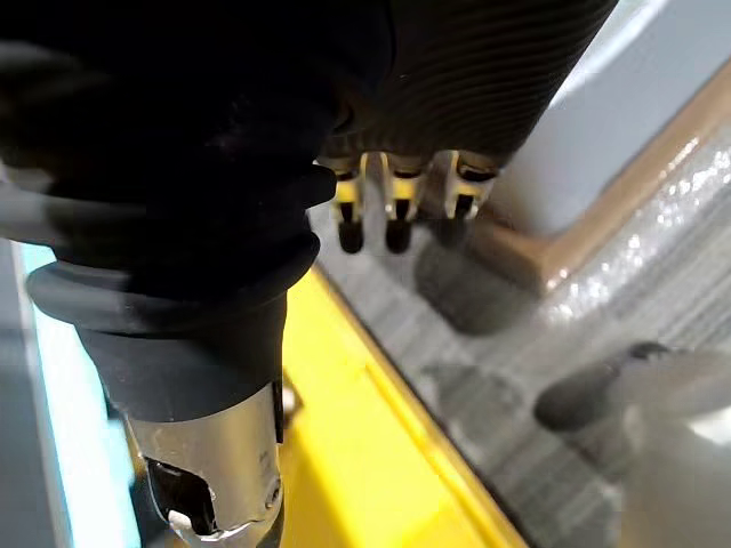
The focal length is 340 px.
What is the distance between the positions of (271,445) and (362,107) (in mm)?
79

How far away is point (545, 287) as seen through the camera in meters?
0.478

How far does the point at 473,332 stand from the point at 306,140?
1.882 ft

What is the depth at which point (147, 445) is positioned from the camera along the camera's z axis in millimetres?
72

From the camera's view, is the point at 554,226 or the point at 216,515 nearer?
the point at 216,515

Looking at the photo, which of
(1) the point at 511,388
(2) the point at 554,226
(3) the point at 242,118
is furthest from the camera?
(1) the point at 511,388

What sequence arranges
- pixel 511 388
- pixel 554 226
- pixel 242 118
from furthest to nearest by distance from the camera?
pixel 511 388 → pixel 554 226 → pixel 242 118

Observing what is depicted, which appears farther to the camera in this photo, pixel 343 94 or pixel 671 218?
pixel 671 218

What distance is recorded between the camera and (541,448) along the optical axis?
513 mm

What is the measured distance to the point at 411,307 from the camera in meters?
0.647

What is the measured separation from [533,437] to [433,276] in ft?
0.980

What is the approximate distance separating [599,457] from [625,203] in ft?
1.134

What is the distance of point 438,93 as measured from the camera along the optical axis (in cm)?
7.3

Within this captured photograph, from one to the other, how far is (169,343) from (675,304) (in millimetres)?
620

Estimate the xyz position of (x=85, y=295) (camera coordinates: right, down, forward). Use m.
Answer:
(-0.042, 0.001, 0.054)

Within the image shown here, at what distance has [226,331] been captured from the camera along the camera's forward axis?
0.206 feet

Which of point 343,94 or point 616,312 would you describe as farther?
point 616,312

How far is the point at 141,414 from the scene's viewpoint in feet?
0.224

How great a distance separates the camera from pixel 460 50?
0.062m

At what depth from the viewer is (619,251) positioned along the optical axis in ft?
1.660

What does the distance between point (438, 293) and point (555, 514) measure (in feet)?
1.207

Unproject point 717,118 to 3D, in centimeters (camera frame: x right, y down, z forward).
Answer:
(47.4, -22.2, 43.9)

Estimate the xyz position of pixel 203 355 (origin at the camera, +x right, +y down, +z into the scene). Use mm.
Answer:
(-28, 12, 63)
